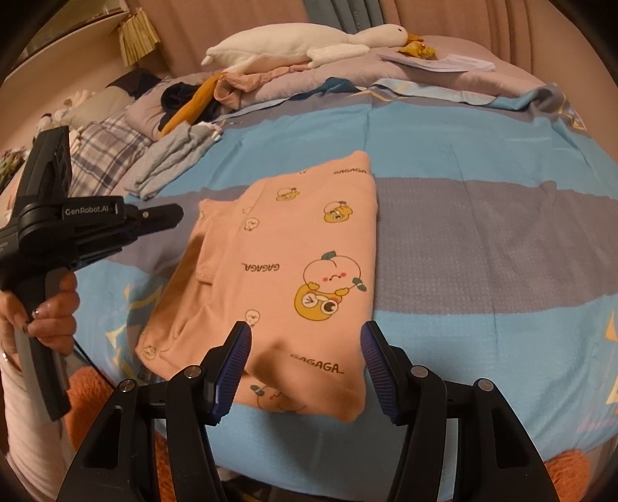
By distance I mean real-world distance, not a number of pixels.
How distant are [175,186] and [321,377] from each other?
0.45 m

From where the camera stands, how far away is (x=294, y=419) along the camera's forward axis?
0.14 meters

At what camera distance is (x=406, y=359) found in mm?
81

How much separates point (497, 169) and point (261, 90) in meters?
0.62

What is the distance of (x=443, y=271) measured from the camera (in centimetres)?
16.6

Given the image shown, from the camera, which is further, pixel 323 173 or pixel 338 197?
pixel 323 173

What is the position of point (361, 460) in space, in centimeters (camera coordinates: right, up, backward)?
(3.4, -12.3, -11.1)

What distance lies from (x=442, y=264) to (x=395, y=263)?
0.131 ft

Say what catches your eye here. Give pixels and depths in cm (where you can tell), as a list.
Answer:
- striped bedsheet (483, 232): 17.5 cm
- white plush goose (305, 43)
- pink cartoon-print garment (294, 270): 16.7 cm

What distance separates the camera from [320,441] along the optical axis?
124 millimetres

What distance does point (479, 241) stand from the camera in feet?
0.56

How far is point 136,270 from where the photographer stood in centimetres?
27.4

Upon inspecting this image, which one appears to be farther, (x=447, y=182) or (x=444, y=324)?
(x=447, y=182)

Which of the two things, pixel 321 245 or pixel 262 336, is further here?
pixel 321 245

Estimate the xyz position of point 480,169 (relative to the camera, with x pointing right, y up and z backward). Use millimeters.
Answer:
(210, 117, -218)

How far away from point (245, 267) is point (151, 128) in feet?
3.17

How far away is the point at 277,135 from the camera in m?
0.38

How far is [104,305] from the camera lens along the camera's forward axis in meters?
0.26
